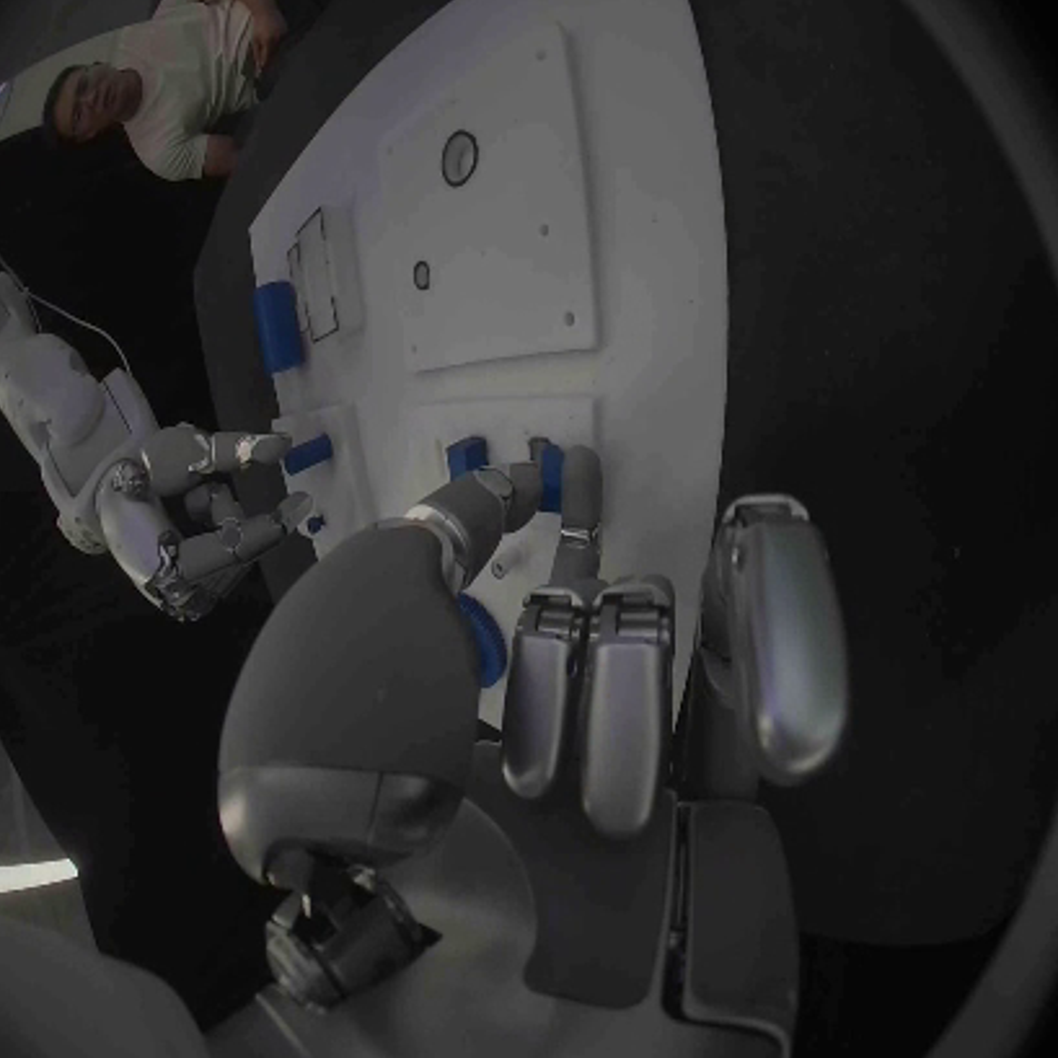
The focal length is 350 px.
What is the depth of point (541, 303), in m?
0.126
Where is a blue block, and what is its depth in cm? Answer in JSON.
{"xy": [272, 303], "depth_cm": 21.7}
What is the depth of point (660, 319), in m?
0.110
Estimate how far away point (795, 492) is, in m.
0.102
